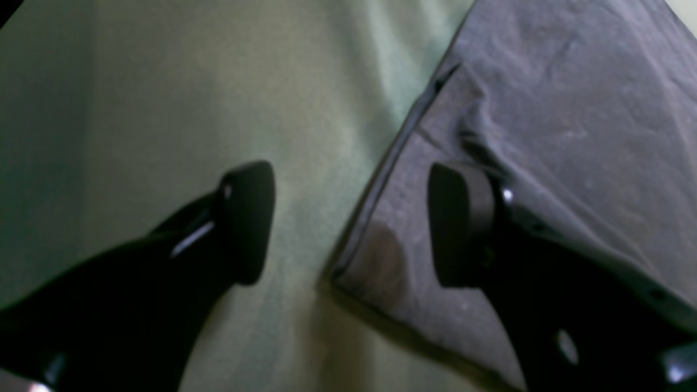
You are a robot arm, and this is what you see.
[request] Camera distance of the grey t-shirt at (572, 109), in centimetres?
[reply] 19.7 centimetres.
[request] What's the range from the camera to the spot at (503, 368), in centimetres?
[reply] 15.1 centimetres.
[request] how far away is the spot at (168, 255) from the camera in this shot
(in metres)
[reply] 0.063 metres.
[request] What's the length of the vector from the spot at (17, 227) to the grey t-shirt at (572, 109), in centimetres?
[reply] 31.5 centimetres.
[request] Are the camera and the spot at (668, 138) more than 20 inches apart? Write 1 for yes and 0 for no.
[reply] 0
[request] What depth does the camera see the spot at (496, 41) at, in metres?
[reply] 0.200 metres.
